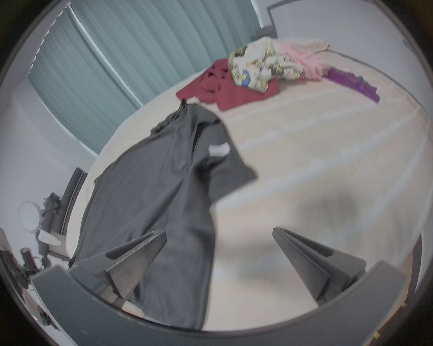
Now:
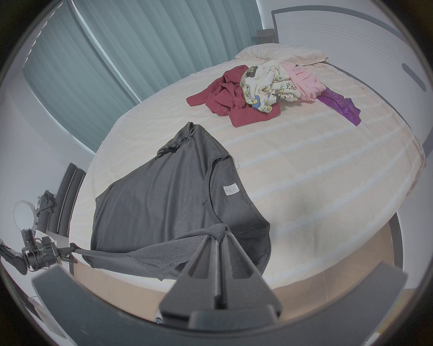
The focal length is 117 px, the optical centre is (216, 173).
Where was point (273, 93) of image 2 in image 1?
[267, 67]
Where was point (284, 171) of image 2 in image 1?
[289, 158]
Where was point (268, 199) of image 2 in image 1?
[261, 206]
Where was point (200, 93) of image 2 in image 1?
[189, 85]
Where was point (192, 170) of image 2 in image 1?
[164, 166]
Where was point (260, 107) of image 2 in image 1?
[250, 83]
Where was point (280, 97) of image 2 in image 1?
[276, 70]
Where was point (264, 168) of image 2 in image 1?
[257, 157]
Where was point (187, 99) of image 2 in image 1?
[177, 93]
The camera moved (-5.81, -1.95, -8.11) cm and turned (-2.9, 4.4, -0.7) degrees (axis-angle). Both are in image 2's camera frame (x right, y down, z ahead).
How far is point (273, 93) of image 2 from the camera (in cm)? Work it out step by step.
Same point in image 1: (267, 67)
Lens distortion: too large to triangulate
Depth ≈ 26.1 cm
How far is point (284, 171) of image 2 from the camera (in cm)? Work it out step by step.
Same point in image 1: (289, 158)
Lens distortion: too large to triangulate
Depth ≈ 22.1 cm
